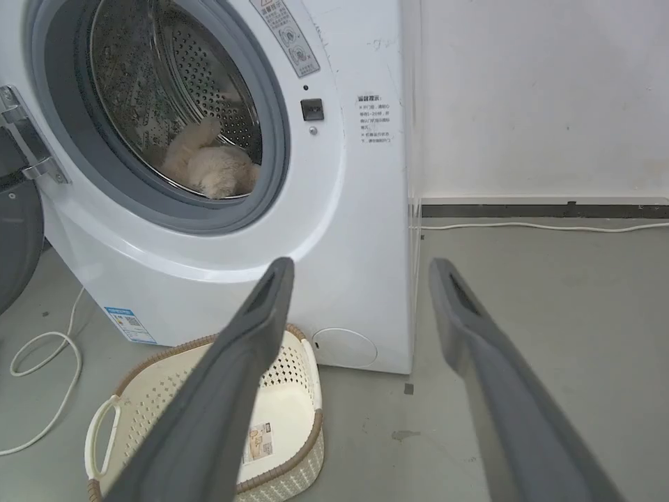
The range from the camera to the white wall @ (590, 91) is 29 inches.
From the lens, the spot at pixel (157, 392) is about 23 inches away.
The spot at pixel (302, 407) lies at roughly 25 inches from the camera.
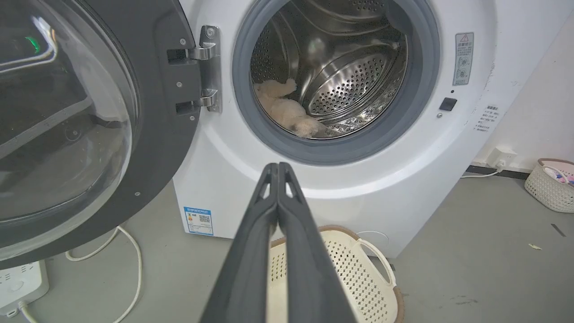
The range from the camera to the shiny perforated steel drum @ (350, 85) is 31 inches.
From the lens, the white front-loading washing machine @ (358, 179) is about 20 inches away.
The cream perforated plastic basket @ (354, 269) lies at roughly 23 inches from the camera.
